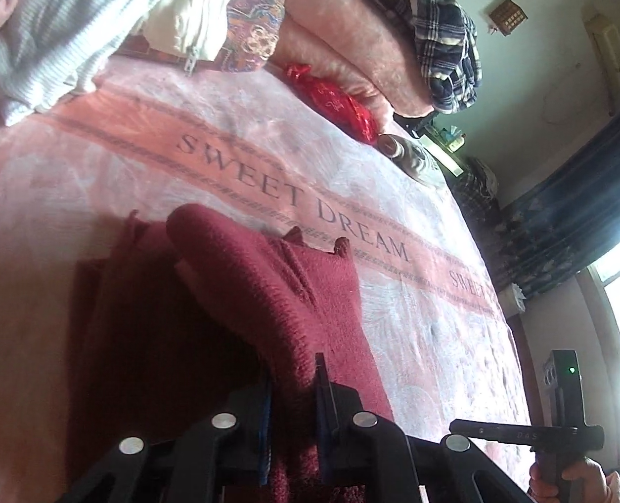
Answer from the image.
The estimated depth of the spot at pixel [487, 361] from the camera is 55 centimeters.
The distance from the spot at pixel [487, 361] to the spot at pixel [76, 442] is 70 centimeters.
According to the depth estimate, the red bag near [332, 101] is 70 centimeters from the camera.
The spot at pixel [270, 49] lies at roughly 44 centimeters from the camera.
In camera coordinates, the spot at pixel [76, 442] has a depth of 13 centimeters.
